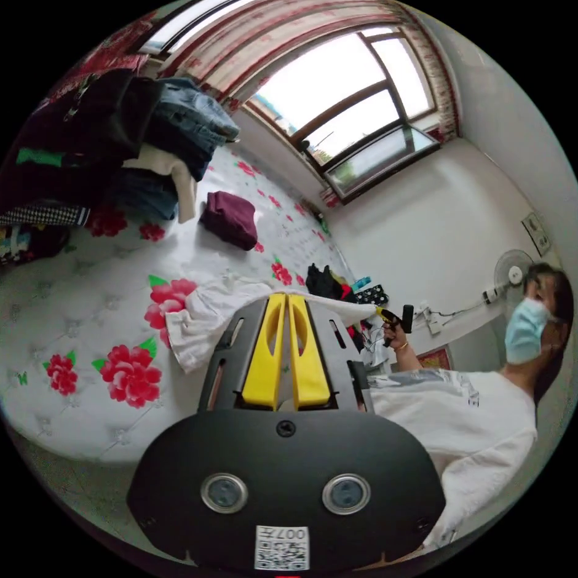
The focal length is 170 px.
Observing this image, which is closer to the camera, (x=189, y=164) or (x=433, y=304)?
(x=189, y=164)

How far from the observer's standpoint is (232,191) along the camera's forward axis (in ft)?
3.545

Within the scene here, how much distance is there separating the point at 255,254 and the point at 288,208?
44.19 inches

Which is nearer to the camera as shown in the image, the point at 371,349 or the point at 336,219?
the point at 371,349

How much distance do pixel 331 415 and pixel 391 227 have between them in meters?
2.577

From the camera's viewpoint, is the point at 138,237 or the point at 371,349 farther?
the point at 371,349

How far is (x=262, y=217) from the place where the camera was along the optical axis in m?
1.242

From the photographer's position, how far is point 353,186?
7.062 ft

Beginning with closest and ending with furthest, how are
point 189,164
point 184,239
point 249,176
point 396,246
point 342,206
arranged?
1. point 189,164
2. point 184,239
3. point 249,176
4. point 396,246
5. point 342,206

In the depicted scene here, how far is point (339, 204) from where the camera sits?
2473 mm

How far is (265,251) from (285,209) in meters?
0.908

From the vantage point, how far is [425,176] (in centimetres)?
166.7

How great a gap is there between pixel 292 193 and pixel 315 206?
1.667 ft

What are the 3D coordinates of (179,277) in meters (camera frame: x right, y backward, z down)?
(-0.380, -0.531, -0.042)

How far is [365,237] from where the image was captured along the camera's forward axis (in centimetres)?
230.0

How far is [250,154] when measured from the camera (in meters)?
1.680

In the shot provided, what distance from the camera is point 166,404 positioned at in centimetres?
31.9

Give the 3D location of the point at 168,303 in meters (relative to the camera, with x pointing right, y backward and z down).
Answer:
(-0.374, -0.463, 0.042)

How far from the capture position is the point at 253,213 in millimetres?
986

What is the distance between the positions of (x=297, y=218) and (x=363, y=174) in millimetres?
1307

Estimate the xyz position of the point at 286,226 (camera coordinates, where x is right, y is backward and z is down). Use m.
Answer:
(-0.020, -1.514, -0.564)

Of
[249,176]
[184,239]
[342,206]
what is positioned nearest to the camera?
[184,239]

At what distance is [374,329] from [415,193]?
193.1 cm
